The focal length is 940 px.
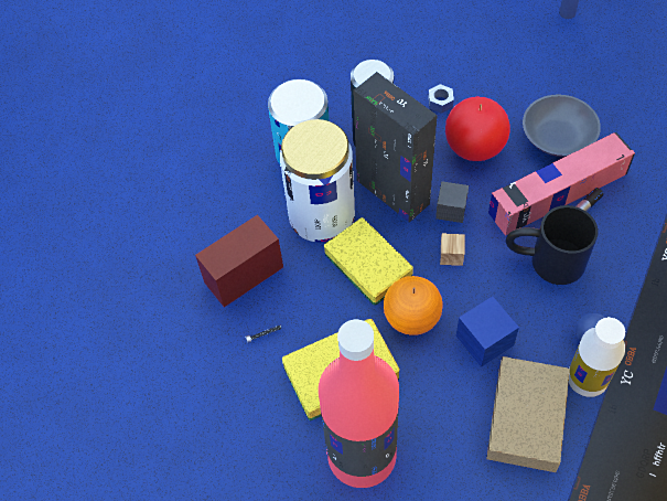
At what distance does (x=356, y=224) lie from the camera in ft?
3.828

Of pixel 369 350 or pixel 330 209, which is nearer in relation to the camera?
pixel 369 350

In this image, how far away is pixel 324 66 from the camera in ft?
4.370

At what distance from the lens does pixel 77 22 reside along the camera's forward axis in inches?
54.96

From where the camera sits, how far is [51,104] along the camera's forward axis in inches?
51.89

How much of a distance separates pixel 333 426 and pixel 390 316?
22.5 cm

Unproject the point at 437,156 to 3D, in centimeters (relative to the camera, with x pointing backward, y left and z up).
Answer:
(-124.5, -13.7, 12.4)

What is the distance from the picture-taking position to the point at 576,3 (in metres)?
1.336

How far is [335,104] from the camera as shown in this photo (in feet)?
4.254

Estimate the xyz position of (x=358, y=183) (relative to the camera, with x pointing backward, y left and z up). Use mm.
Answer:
(-1227, -33, 87)

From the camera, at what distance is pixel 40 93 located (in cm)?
132.9

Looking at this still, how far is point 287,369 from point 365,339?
30.3cm

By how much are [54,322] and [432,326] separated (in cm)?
45.4

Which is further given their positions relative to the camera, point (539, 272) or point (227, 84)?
point (227, 84)

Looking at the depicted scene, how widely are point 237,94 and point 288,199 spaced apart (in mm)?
251

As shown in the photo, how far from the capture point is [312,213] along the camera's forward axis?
112.2 cm
